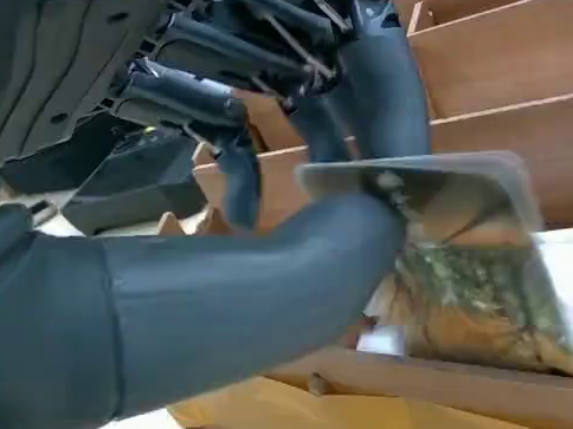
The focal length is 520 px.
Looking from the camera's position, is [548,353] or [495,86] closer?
[548,353]

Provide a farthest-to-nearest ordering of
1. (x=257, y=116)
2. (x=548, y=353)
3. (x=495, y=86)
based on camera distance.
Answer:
1. (x=257, y=116)
2. (x=495, y=86)
3. (x=548, y=353)

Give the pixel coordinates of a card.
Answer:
[458,265]

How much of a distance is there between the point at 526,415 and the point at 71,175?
29.25 inches

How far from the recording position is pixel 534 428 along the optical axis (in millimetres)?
116

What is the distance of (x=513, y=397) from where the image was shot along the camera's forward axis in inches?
4.50

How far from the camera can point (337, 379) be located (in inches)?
5.99

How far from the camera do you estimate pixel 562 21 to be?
6.77 inches

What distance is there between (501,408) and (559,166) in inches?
3.21

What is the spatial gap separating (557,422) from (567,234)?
6.1 cm

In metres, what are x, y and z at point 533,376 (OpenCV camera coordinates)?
(0.056, 0.037, 0.110)

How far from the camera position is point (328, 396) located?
0.16 meters

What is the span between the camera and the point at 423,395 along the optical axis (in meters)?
0.13

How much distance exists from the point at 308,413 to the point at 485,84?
0.14 meters

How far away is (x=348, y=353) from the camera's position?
14.2 centimetres

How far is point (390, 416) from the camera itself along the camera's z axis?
0.15 m

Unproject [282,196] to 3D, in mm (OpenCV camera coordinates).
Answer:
(-1, -8, 228)
